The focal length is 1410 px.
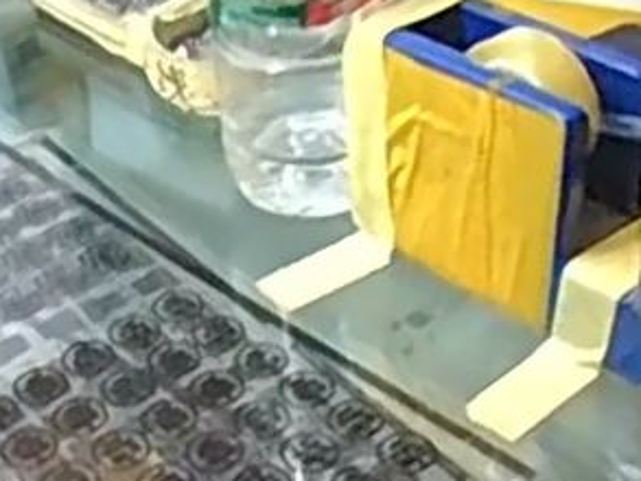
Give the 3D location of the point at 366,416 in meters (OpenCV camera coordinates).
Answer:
(0.014, 0.053, 0.425)

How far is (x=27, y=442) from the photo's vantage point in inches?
16.48

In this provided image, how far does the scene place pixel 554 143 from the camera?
41.8 cm

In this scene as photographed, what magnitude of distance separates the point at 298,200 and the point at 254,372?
0.107m

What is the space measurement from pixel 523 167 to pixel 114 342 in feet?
0.470

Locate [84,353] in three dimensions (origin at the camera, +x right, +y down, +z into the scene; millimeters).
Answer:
(-77, 37, 454)

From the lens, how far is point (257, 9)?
47.0cm

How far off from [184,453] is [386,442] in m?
0.060

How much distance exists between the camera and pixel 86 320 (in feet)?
1.537

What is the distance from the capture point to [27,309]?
1.557ft

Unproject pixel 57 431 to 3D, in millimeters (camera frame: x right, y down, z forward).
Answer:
(-80, 58, 422)

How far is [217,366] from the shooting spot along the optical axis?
447 millimetres

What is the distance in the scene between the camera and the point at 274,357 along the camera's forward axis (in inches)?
17.71

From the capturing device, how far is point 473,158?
44.4 centimetres

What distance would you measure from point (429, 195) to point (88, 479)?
0.481 ft

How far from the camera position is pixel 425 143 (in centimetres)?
45.8

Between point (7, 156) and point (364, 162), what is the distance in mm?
157
